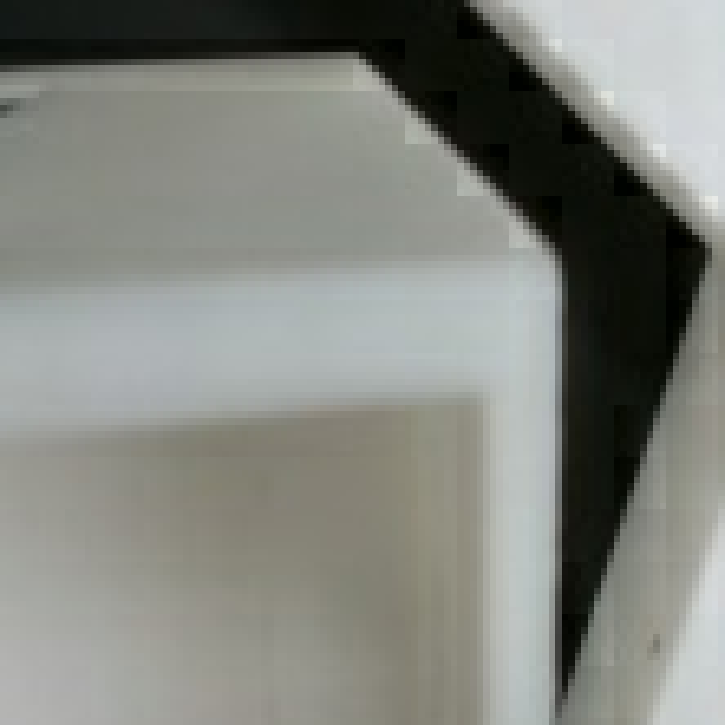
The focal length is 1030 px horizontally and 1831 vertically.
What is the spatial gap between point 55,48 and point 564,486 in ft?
0.318

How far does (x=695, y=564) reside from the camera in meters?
0.167

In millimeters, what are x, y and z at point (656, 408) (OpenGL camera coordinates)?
(55, -5, -190)

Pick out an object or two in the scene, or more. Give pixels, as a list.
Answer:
- thin white wall (512,630)

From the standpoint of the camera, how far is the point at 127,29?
0.560ft

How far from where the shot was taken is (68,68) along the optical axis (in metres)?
0.171

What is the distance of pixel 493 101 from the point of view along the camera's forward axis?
0.179 metres

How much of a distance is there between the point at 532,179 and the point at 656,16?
0.112 feet

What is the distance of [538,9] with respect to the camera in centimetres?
14.9

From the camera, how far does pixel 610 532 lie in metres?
0.191

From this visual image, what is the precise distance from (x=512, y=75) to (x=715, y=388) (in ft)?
0.152

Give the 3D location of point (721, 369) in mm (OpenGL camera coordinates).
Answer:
(61, -1, -174)

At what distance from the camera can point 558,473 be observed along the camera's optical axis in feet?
0.616

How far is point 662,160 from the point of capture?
0.155m

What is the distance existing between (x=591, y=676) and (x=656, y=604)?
18 mm
